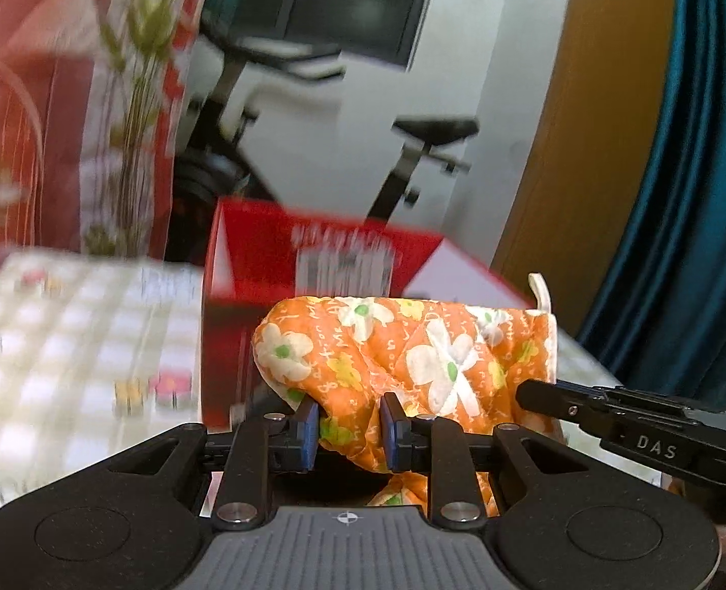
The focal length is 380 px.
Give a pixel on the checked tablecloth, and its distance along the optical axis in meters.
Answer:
(50, 348), 0.284 meters

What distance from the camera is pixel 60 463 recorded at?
192 mm

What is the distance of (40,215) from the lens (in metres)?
0.454

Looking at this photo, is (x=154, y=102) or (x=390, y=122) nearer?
(x=154, y=102)

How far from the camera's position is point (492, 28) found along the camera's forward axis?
42.48 inches

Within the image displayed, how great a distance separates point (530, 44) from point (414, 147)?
0.504 m

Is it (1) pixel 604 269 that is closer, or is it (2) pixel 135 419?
(2) pixel 135 419

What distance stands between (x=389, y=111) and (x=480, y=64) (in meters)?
0.392

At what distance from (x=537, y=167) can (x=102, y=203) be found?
934 mm

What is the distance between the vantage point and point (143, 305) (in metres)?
0.401

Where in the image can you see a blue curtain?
[685, 195]

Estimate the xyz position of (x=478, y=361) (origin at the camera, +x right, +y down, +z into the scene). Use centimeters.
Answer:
(6.6, 3.7, 20.7)

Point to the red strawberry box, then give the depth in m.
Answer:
(253, 272), 0.456 m

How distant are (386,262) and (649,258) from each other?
0.735m

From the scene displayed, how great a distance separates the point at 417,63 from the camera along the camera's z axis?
1.162m

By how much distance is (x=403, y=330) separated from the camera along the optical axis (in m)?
0.186

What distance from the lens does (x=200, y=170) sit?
100.2 cm

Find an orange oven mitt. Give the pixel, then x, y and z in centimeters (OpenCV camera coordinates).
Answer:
[406,352], at (2.1, 2.7, 18.0)

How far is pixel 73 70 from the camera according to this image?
40.4 cm

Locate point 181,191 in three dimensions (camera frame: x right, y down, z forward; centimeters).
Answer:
(-54.2, -31.6, 102.2)

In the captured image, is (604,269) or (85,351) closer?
(85,351)
